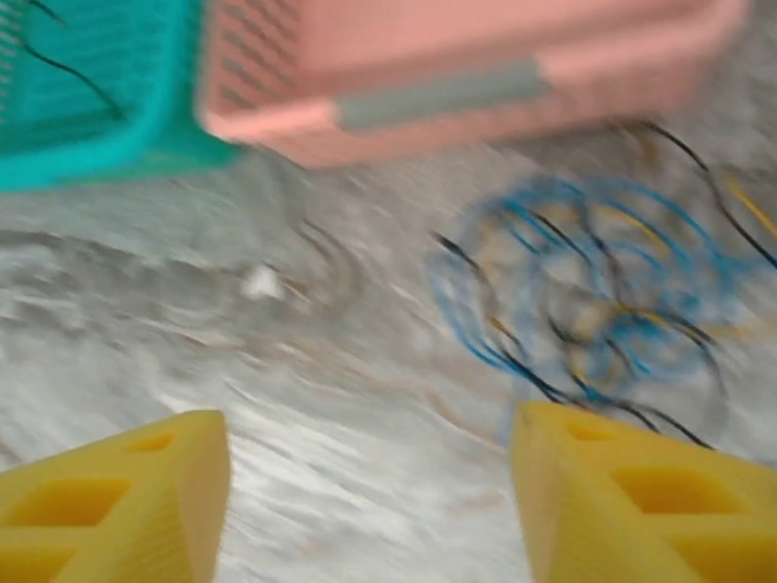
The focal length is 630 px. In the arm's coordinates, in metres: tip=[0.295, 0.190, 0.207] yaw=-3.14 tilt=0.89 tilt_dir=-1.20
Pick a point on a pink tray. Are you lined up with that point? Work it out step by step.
Pink tray: at (617, 56)
Spot straight below the gripper: (559, 435)
Offset right in the image ~ 0.046 m
Offset up in the image ~ 0.118 m
Image right, in the arm's axes = (cos(yaw), sin(yaw)) = (cos(-3.14), sin(-3.14)) = (-1.000, -0.002)
Image up, in the arm's axes = (-sin(yaw), cos(yaw)) = (0.002, -1.000)
Move = offset right * image right + offset up * image up = 0.046 * (-1.000, -0.002) + 0.118 * (0.002, -1.000) = (-0.046, -0.118) m
Target = tip + move = (0.295, 0.190) + (-0.046, -0.118) = (0.249, 0.072) m
Length of the move = sqrt((-0.046)**2 + (-0.118)**2) = 0.127 m
Lined up (within 0.02 m)? 0.127 >= 0.02, so no
